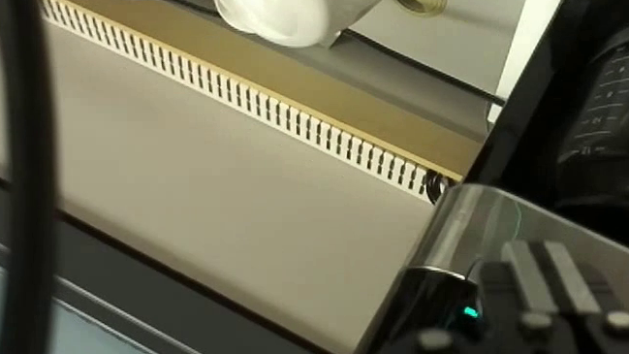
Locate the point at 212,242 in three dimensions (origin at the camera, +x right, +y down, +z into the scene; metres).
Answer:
(-0.102, 0.068, 0.746)

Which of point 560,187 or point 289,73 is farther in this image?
point 289,73

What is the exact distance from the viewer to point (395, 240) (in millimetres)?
727

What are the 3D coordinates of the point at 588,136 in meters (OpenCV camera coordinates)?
(0.138, -0.021, 0.345)

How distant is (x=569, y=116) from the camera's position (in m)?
0.37

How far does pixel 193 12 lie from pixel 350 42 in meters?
0.18

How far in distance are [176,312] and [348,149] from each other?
24.0 centimetres

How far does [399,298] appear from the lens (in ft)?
0.90

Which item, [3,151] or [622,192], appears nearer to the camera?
[622,192]

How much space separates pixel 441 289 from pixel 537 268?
0.394 feet

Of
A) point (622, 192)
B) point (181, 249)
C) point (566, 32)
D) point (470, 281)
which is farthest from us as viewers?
point (181, 249)

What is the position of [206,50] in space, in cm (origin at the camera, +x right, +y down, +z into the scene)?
(-11.6, -13.8, 81.8)

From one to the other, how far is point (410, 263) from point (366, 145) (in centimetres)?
46.4

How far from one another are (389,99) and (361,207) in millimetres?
130

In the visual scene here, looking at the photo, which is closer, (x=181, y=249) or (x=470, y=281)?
(x=470, y=281)

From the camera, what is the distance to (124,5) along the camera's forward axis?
87.2 centimetres

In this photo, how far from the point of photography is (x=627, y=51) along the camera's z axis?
0.37 metres

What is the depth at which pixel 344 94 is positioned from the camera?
77.3 centimetres

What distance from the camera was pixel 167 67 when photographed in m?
0.85

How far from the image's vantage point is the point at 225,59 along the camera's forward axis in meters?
0.81

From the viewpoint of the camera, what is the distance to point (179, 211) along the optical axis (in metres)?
0.77

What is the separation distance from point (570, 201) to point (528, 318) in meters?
0.21

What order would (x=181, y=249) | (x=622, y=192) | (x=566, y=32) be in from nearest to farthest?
(x=622, y=192) < (x=566, y=32) < (x=181, y=249)
